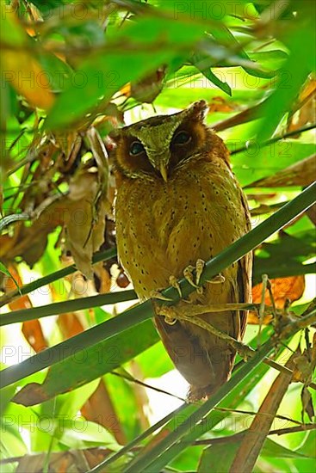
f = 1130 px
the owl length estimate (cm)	25.0
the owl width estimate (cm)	11.6
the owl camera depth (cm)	97.5
